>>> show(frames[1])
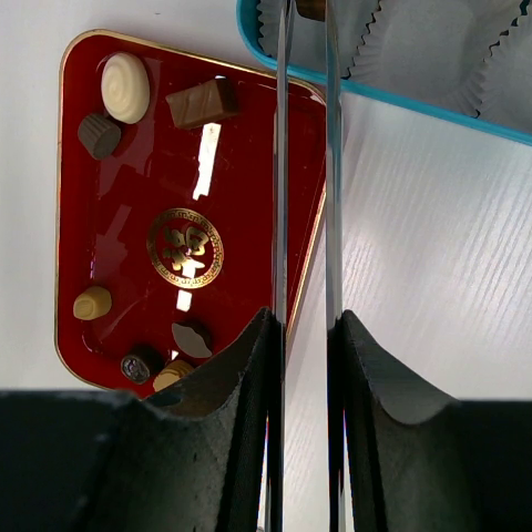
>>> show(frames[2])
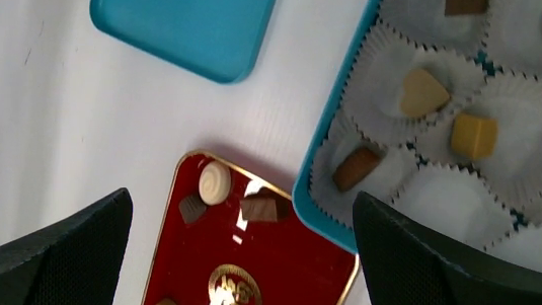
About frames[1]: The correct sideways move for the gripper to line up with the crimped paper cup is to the right.
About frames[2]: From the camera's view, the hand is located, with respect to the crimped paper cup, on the left.
